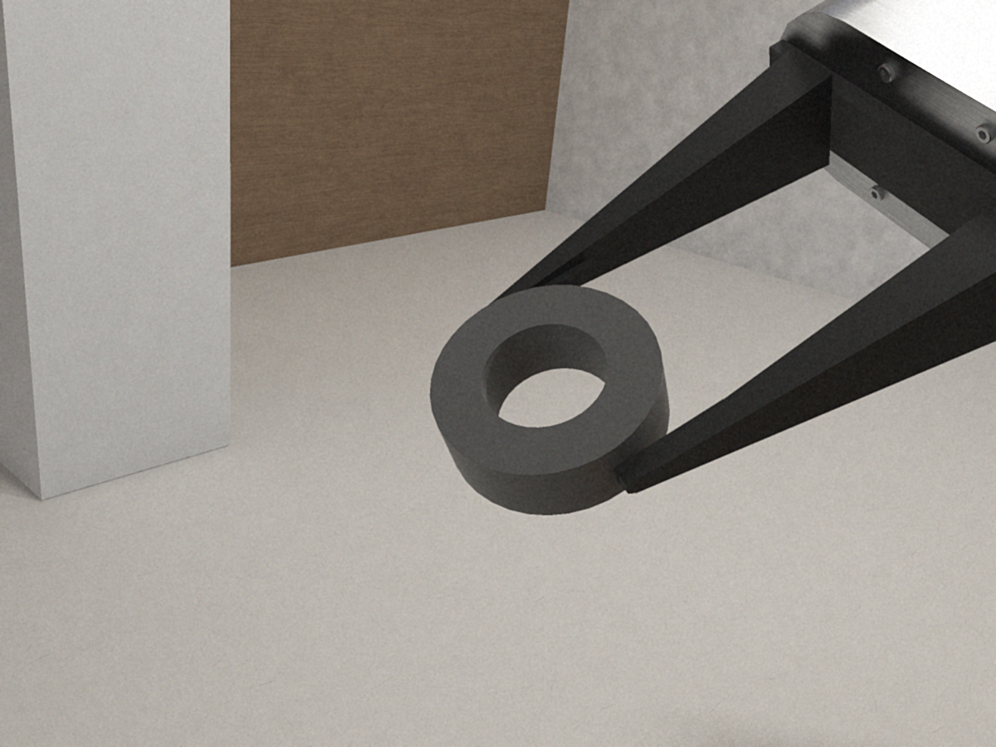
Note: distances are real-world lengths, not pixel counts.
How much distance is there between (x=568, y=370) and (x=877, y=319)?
236.4cm

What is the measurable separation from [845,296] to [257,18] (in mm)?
2033

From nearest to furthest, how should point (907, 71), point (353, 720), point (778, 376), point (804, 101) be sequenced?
point (778, 376), point (907, 71), point (804, 101), point (353, 720)

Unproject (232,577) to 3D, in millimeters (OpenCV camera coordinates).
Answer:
(-420, 322, 1651)

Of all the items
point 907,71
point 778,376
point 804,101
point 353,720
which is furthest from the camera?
point 353,720

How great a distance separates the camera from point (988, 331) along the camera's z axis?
25.9 centimetres

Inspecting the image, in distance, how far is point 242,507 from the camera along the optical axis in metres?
1.850

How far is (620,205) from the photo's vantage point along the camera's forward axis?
290mm

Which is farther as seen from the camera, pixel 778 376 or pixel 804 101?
pixel 804 101

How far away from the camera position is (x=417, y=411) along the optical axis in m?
2.297

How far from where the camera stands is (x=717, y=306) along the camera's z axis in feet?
10.563

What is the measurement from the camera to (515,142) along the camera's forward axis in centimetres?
392.0

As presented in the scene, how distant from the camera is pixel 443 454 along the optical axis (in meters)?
2.116

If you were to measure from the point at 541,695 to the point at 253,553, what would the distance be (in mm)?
553

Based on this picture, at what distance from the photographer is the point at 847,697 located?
1522mm

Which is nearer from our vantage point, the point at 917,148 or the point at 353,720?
the point at 917,148

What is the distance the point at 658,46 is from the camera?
3691 millimetres

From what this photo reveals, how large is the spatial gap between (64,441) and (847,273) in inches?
99.89

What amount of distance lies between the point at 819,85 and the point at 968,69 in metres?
0.041

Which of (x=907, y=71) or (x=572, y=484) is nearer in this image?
(x=572, y=484)

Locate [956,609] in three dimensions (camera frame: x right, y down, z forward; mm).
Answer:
(777, 400, 1768)

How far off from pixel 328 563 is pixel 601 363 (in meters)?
1.509

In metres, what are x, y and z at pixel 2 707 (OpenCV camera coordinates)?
(-0.636, 0.428, 1.338)
